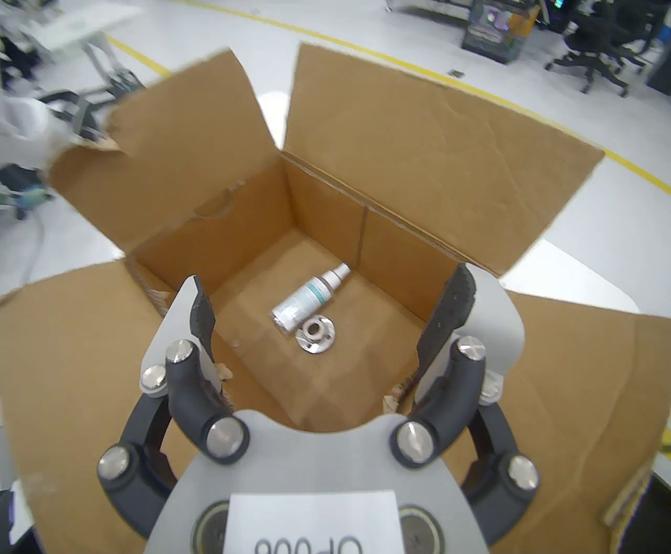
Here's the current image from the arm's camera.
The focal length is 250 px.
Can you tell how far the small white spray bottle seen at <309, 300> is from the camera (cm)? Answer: Approximately 36.0 cm.
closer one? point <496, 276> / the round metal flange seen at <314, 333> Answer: Point <496, 276>.
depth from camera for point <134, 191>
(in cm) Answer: Approximately 25.2 cm.
